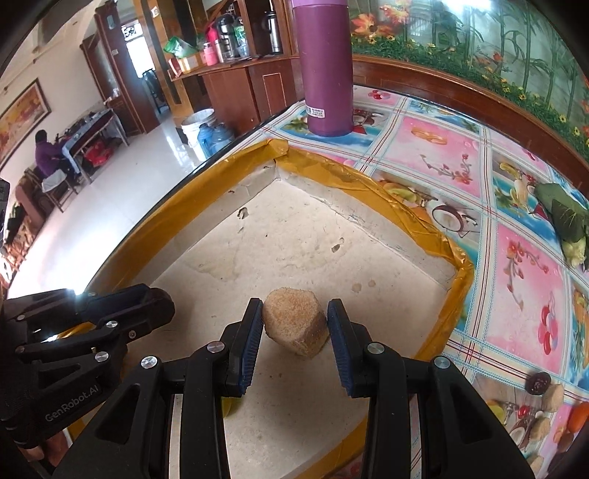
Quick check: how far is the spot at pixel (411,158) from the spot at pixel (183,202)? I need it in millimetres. 239 mm or so.
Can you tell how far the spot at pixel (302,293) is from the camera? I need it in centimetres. That's 11.5 cm.
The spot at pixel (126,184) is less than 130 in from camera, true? yes
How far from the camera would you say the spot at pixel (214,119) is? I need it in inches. About 54.3 in.
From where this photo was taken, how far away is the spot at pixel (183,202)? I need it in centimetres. 15.7 cm, roughly.
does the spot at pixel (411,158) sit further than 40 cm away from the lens no
